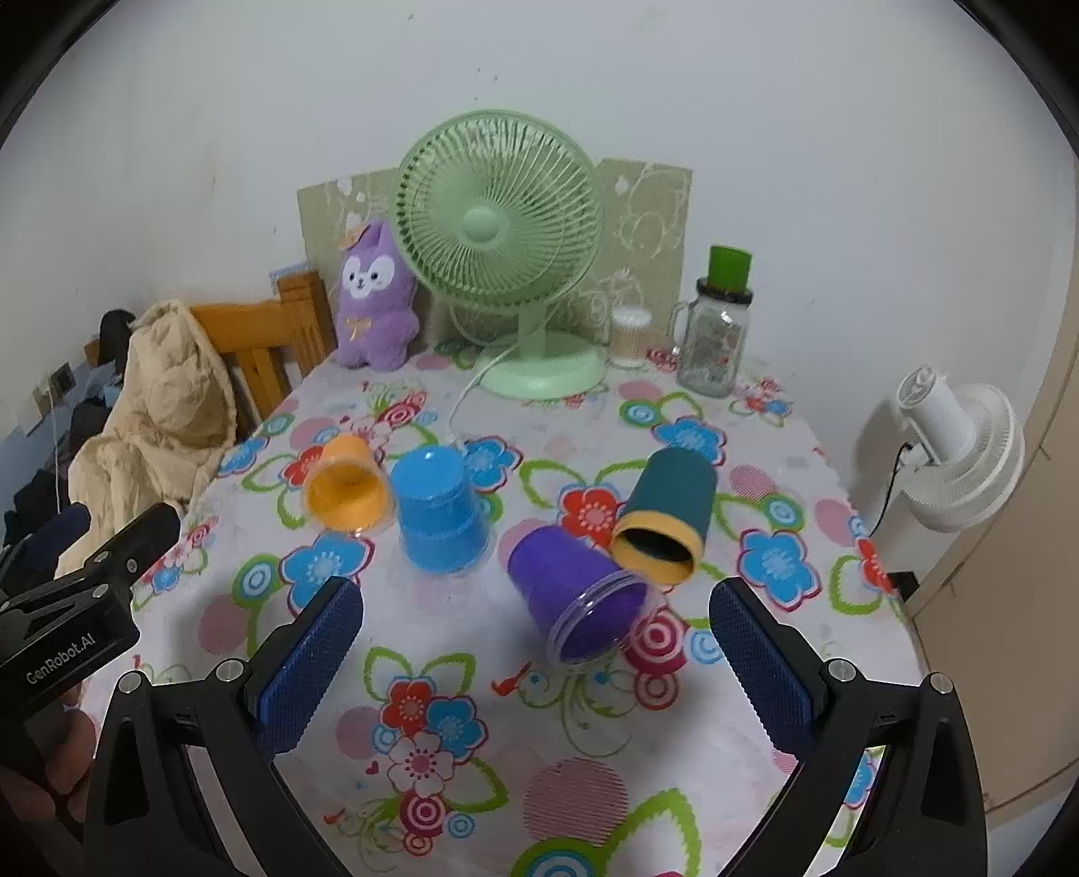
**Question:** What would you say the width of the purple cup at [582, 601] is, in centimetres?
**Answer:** Approx. 5.9 centimetres.

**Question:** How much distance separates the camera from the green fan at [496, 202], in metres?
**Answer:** Approx. 0.318 metres.

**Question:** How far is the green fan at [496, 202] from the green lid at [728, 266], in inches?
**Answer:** Approx. 10.7 inches.

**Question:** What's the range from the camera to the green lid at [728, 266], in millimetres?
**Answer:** Approx. 404 millimetres.

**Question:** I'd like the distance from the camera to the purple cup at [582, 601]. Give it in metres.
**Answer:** Approx. 0.206 metres.

